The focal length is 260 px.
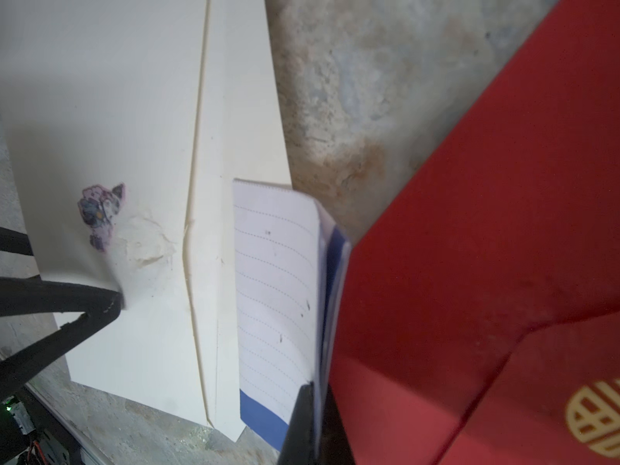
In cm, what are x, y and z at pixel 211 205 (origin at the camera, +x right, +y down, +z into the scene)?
(-4.3, -1.0, 11.5)

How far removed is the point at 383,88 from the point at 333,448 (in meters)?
0.095

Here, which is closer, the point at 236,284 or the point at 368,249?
the point at 368,249

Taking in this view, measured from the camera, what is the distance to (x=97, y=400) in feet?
0.753

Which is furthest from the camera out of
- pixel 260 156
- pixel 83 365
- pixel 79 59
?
pixel 83 365

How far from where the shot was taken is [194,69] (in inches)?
4.12

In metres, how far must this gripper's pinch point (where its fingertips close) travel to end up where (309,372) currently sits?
0.010

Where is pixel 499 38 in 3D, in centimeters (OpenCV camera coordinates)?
(4.8, -4.6, 7.0)

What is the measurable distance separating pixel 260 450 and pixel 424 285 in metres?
0.134

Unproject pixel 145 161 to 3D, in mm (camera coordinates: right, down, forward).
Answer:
(-75, -30, 121)

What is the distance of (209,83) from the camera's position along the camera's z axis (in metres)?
0.104

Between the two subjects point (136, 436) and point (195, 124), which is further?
point (136, 436)

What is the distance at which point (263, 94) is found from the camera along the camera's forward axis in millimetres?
99

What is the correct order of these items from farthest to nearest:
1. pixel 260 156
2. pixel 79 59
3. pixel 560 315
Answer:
pixel 79 59
pixel 260 156
pixel 560 315

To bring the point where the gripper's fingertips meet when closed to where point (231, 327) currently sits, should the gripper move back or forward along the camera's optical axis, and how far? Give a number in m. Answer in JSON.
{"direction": "forward", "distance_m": 0.035}

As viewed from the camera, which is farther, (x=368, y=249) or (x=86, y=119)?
(x=86, y=119)

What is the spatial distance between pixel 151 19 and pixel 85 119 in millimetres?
57

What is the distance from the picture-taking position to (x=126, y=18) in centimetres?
11.1

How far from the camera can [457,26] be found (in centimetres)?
7.3

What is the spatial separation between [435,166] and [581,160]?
32 mm

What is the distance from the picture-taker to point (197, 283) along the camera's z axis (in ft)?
0.418

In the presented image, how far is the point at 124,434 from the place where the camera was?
0.221 metres

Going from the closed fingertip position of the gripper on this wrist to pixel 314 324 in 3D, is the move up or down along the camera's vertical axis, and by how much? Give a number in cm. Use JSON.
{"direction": "up", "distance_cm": 2.5}

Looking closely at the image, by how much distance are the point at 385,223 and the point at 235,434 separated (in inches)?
5.83

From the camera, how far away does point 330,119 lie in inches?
3.61

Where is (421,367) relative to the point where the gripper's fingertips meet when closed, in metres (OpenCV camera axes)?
(0.042, -0.011, 0.001)

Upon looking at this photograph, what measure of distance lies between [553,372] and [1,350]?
546 mm
